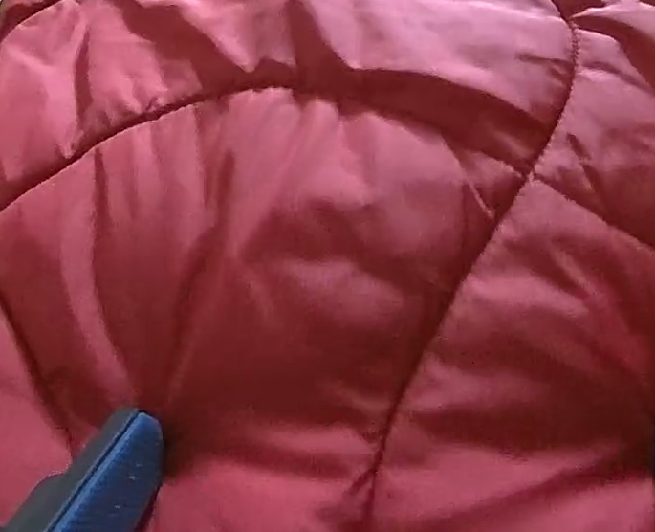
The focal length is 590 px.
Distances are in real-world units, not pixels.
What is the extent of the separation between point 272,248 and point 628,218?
0.07m

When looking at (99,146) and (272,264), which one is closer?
(272,264)

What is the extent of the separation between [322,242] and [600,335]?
0.05m

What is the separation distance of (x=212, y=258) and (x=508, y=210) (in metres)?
0.06

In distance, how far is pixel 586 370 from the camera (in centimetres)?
9.4

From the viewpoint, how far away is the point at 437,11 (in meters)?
0.14

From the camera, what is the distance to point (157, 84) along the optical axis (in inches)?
5.90

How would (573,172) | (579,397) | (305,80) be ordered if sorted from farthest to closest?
(305,80) > (573,172) > (579,397)

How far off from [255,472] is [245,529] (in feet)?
0.03

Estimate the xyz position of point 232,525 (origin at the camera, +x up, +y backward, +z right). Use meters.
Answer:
(-0.043, -0.091, -0.017)

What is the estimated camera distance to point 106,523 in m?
0.09

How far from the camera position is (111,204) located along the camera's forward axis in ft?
0.41

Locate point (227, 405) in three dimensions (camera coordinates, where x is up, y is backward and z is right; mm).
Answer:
(-24, -101, -18)

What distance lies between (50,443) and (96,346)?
2.2cm

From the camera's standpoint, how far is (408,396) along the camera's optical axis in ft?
0.32

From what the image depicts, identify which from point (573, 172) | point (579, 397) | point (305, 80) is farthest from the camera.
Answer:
point (305, 80)

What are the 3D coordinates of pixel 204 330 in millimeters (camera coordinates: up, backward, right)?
(-12, -107, -23)

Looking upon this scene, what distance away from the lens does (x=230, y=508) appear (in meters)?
0.09

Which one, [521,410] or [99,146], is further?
[99,146]

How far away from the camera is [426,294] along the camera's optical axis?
0.10 m

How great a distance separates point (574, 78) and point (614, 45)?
0.02 m

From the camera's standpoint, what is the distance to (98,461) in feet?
0.30

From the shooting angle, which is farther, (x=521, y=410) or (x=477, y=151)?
(x=477, y=151)
